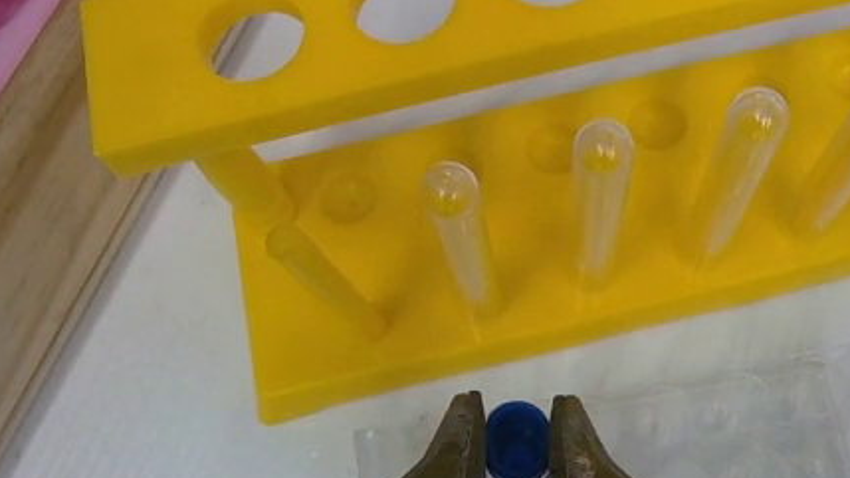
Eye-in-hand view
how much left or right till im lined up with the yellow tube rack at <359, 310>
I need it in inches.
left: 1.7 inches
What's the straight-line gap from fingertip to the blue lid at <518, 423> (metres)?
0.015 metres
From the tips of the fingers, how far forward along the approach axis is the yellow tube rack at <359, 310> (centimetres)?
4.8 centimetres
